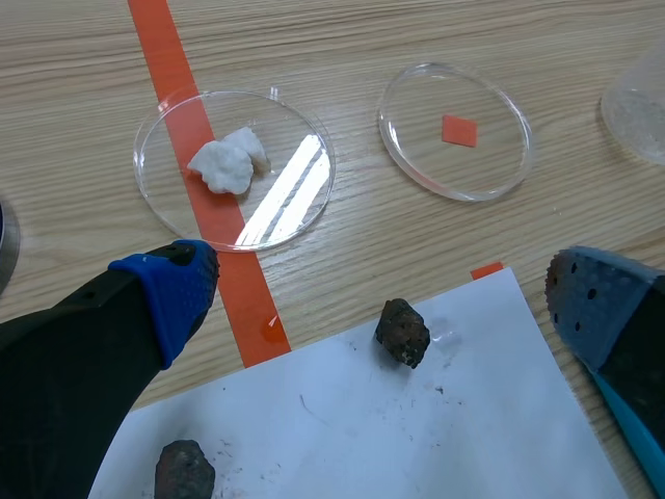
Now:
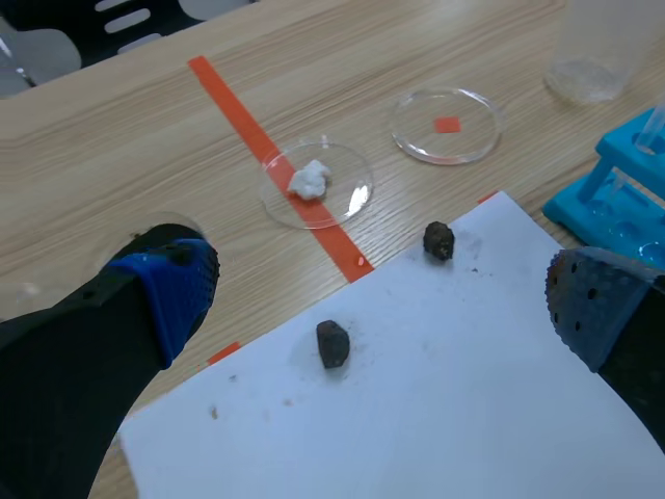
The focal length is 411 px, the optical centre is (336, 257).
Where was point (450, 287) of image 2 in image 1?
[397, 412]
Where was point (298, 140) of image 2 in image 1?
[234, 81]
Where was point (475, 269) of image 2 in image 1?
[440, 388]
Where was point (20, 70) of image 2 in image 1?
out of view
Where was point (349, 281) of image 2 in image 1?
[245, 363]
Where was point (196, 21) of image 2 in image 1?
out of view
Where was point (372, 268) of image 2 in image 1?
[288, 348]
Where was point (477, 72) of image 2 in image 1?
[518, 62]
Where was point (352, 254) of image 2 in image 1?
[263, 312]
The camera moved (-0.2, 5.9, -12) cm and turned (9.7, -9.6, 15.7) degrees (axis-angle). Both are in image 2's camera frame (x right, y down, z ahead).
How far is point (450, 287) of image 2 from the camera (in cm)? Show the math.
Same point in image 1: (397, 412)
Lens distortion: small
Without the rotation = (397, 412) rotated by (-9.7, 9.6, -15.7) degrees = (534, 471)
Parallax in y = 471 - 287 = 184 px
Pixels from centre = 471 - 257 = 214 px
Depth = (focal length × move down - pixels from centre × move ahead) / parallax = (411 × 5.9 - 214 × (-12)) / 184 = (2424.9 - (-2568)) / 184 = 4992.9 / 184 = 27.1 cm
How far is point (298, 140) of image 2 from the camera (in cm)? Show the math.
Same point in image 1: (234, 81)
Lens distortion: small
Without the rotation = (234, 81) rotated by (-9.7, 9.6, -15.7) degrees = (276, 184)
Parallax in y = 184 - 140 = 44 px
Pixels from centre = 184 - 257 = -73 px
Depth = (focal length × move down - pixels from centre × move ahead) / parallax = (411 × 5.9 - (-73) × (-12)) / 44 = (2424.9 - 876) / 44 = 1548.9 / 44 = 35.2 cm
